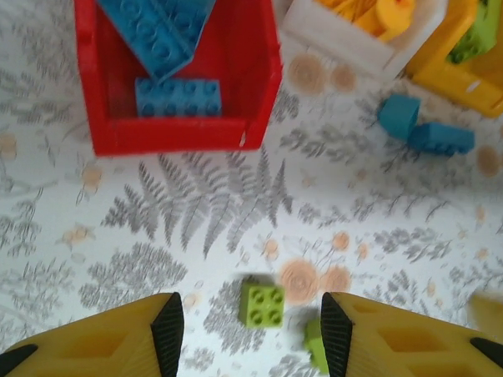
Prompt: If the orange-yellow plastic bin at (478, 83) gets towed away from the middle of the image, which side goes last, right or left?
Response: left

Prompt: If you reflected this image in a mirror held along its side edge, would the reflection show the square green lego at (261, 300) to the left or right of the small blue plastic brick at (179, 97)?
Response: left

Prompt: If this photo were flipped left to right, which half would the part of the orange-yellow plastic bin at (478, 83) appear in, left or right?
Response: left

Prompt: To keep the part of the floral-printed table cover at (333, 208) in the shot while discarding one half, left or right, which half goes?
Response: left

